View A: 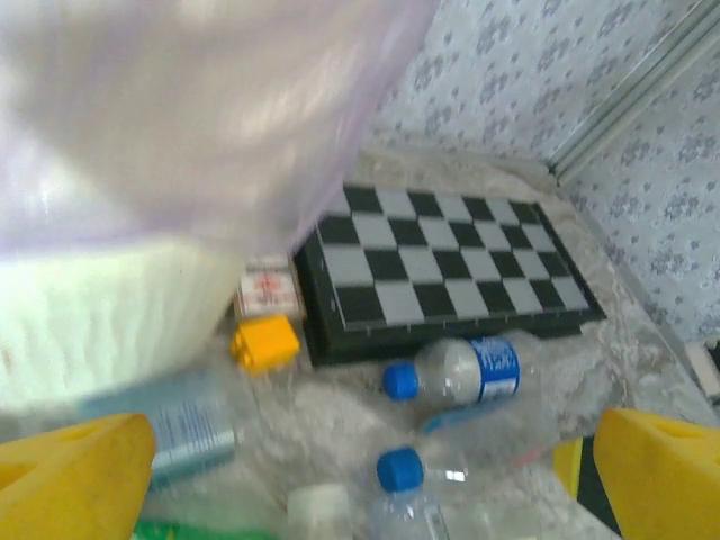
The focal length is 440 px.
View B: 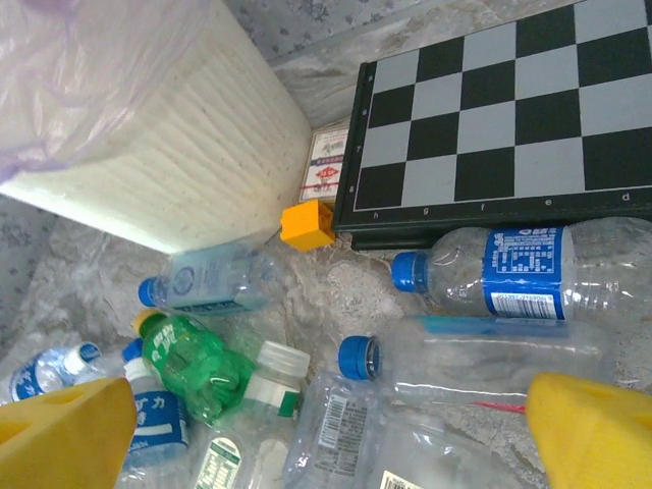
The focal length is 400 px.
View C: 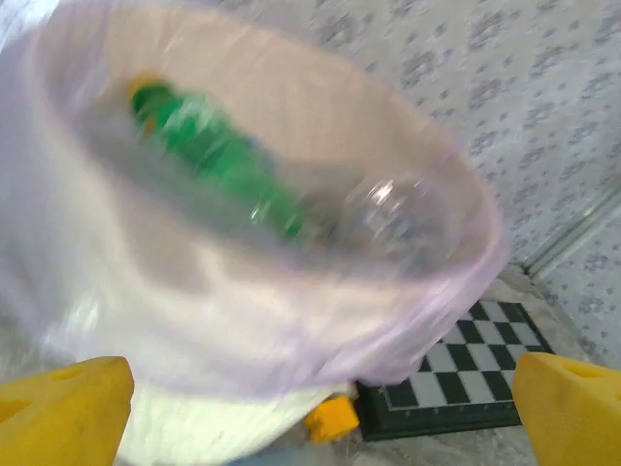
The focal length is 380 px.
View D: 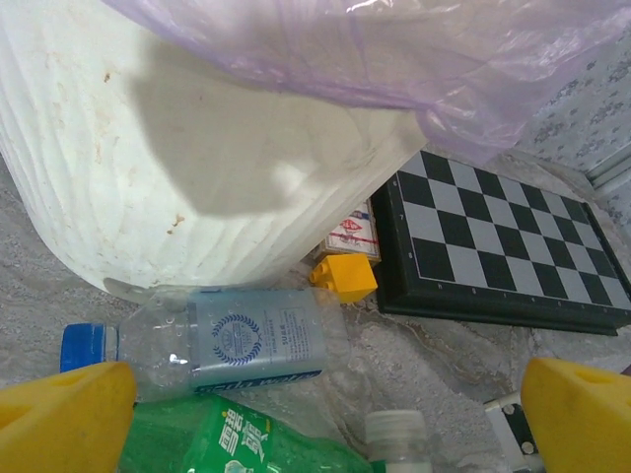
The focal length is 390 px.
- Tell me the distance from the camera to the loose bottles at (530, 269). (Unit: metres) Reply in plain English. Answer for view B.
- 0.222 metres.
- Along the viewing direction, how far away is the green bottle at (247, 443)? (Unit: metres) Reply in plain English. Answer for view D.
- Roughly 0.189 metres from the viewpoint.
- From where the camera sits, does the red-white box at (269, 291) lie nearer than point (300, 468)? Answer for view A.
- no
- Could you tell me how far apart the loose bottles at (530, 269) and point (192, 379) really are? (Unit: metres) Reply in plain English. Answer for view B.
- 0.259 metres or so.
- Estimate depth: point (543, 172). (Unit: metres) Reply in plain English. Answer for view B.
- It's roughly 0.258 metres from the lens.
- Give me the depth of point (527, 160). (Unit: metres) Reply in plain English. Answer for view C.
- It's about 0.630 metres away.
